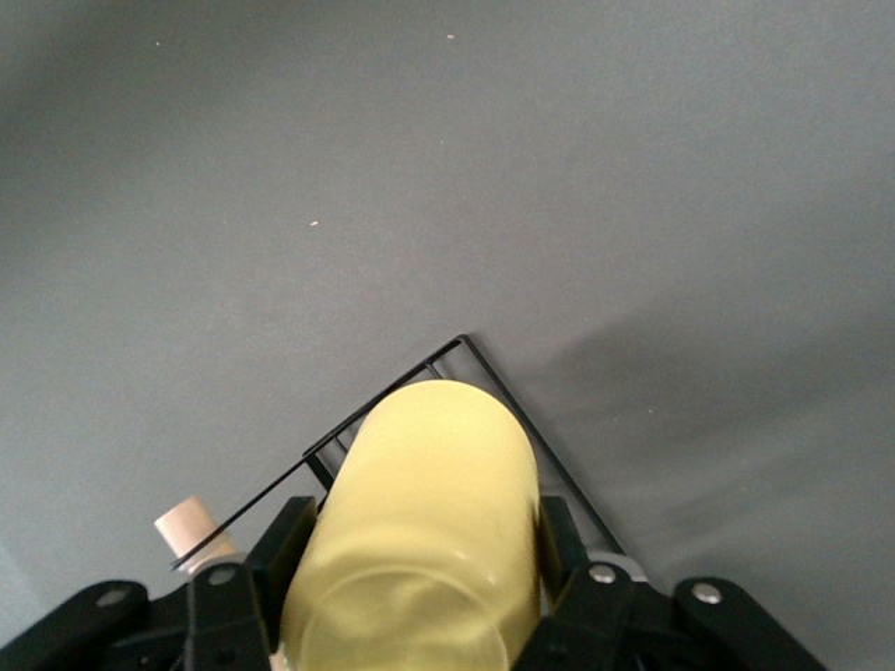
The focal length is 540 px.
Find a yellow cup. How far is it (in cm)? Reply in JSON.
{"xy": [414, 579], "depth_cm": 11.4}
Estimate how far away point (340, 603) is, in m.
0.115
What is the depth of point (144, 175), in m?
0.345
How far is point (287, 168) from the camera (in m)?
0.325
